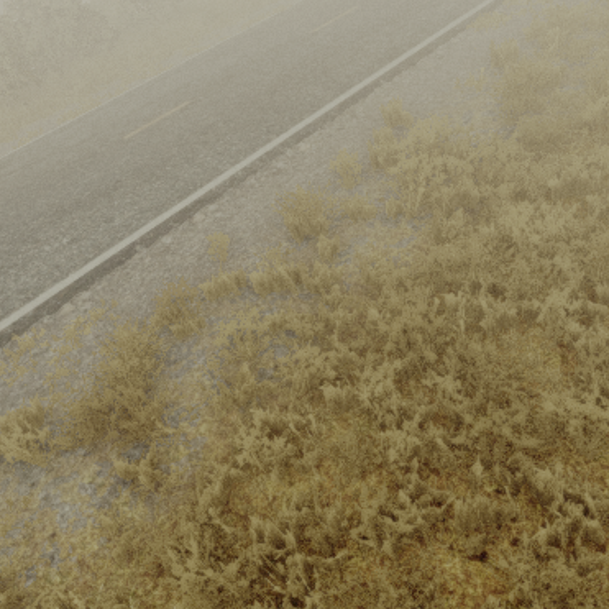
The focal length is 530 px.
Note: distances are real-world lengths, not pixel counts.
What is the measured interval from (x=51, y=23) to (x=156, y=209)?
14.6 metres

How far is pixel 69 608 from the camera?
4.24 meters

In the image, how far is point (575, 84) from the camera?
8.33 meters

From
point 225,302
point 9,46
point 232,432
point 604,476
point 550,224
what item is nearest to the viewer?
point 604,476

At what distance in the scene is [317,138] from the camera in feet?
29.7

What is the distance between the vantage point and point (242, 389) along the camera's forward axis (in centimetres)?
503

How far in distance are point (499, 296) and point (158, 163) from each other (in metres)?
6.75

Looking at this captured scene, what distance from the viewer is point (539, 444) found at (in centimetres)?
417

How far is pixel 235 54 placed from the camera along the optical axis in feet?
44.3

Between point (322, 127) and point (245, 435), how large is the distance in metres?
6.46

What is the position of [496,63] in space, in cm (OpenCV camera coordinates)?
(343, -435, 937)

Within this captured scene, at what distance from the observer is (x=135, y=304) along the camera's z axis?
677 centimetres

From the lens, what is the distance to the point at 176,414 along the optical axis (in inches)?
208

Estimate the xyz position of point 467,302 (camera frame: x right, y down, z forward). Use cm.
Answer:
(161, -3, 534)

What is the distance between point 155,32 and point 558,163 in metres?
15.4

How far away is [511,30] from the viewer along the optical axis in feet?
34.7

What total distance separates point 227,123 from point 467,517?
837cm

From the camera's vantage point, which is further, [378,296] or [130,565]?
[378,296]

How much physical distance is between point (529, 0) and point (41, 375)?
484 inches

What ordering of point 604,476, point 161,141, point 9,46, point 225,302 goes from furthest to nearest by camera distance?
point 9,46, point 161,141, point 225,302, point 604,476

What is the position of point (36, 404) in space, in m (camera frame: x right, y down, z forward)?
(-2.86, 1.05, 5.52)

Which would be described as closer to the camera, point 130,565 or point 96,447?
point 130,565
